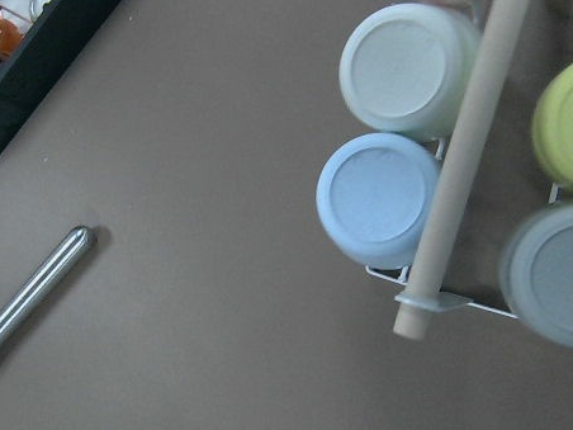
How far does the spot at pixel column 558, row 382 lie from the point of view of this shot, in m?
0.383 m
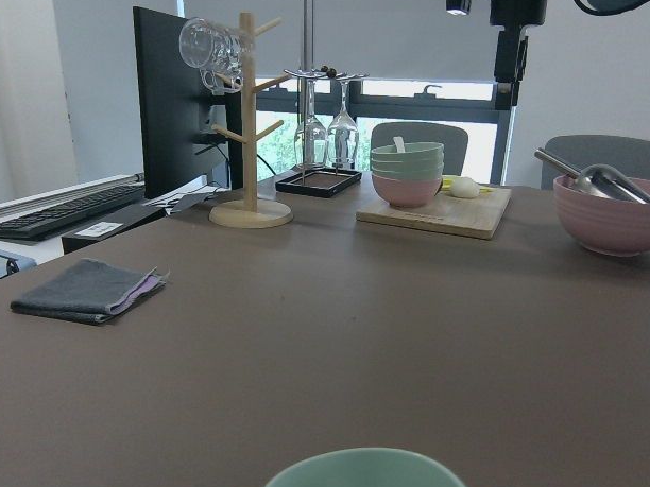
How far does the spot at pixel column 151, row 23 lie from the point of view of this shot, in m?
0.813 m
